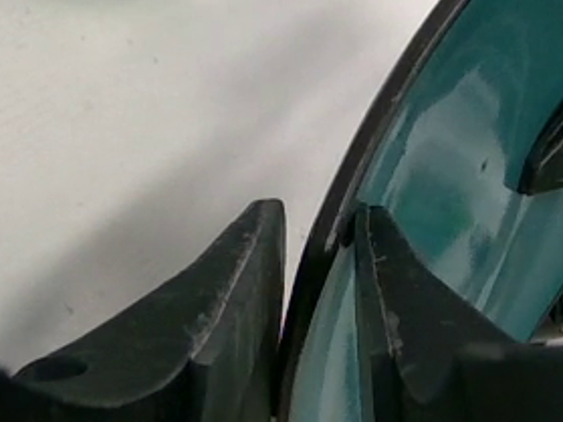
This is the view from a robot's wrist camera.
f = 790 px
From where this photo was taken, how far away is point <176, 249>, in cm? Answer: That's 38.4 centimeters.
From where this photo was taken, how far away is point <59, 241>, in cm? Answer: That's 33.9 centimeters.
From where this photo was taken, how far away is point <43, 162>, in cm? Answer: That's 34.2 centimeters.
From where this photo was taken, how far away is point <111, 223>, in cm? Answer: That's 36.0 centimeters.
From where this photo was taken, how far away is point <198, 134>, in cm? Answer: That's 41.4 centimeters.
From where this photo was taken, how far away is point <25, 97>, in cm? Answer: That's 34.3 centimeters.
